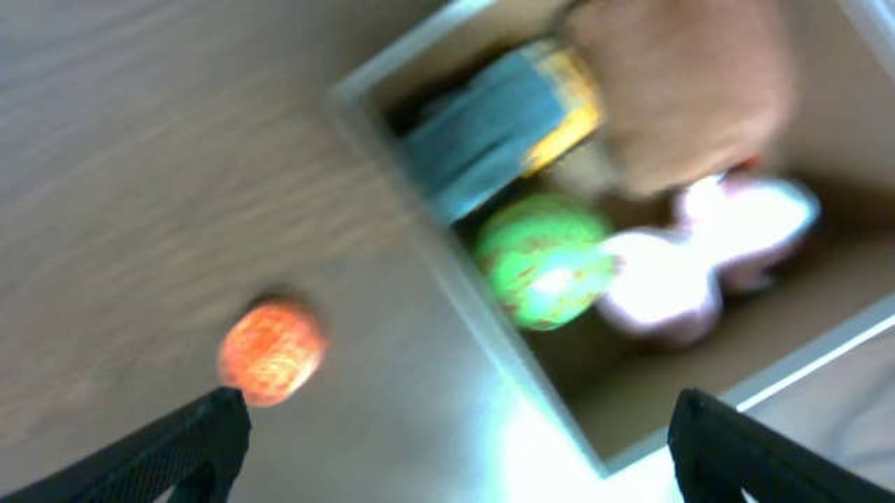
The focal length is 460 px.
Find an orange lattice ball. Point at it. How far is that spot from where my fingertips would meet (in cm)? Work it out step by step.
Where the fingertips would meet: pixel (445, 412), depth ≈ 9.5 cm
Orange lattice ball: pixel (274, 344), depth ≈ 26.0 cm
Ahead = object depth - fingertip depth = 26.0 - 9.5 = 16.5 cm
Right of the fingertips ≈ -10.0 cm
Down from the fingertips ≈ 1.9 cm
Straight-line distance = sqrt(ahead^2 + right^2 + down^2) = sqrt(16.5^2 + (-10.0)^2 + 1.9^2) = 19.4 cm
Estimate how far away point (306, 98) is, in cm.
28.4
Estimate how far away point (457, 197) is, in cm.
21.4
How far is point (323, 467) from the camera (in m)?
0.29
